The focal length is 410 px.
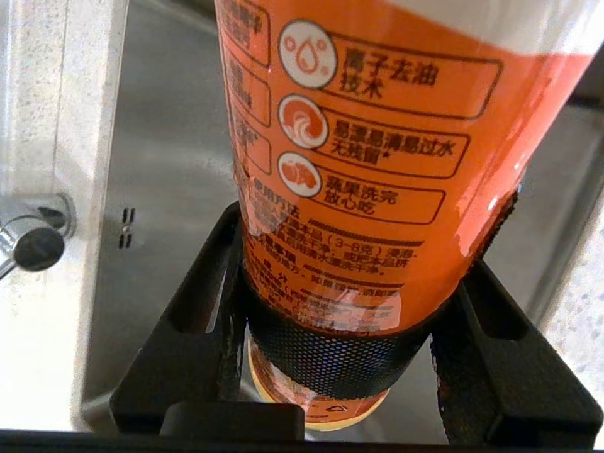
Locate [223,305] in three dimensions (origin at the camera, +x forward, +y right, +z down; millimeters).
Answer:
(78, -15, 15)

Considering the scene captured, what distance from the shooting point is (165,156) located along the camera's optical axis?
448 millimetres

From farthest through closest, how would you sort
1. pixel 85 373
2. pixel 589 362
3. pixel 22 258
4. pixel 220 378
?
pixel 85 373 > pixel 22 258 > pixel 589 362 > pixel 220 378

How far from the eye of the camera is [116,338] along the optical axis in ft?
1.618

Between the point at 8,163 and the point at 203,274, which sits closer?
the point at 203,274

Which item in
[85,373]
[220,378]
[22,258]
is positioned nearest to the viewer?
[220,378]

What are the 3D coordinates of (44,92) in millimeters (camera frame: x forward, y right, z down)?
(419, -269, -140)

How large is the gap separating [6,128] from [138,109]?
14.1 cm

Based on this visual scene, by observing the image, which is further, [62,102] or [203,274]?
[62,102]

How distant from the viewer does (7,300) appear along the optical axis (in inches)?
18.86

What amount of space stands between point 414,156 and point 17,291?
56.9 centimetres

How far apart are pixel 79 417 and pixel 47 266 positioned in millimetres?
226

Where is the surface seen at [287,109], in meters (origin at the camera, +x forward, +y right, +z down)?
(0.050, -0.002, -0.014)

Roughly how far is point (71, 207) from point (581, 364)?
451mm

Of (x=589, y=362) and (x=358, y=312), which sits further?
(x=589, y=362)

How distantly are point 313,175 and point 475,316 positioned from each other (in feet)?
0.149

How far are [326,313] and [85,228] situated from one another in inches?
16.56

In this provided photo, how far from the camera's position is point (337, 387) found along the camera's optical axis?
3.41 inches

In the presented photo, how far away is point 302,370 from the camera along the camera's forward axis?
0.086 metres

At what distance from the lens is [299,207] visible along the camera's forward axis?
0.192 feet

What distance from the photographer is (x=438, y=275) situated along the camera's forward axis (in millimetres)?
67

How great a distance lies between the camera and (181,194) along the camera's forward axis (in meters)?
0.484

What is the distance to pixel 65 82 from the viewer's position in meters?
0.421
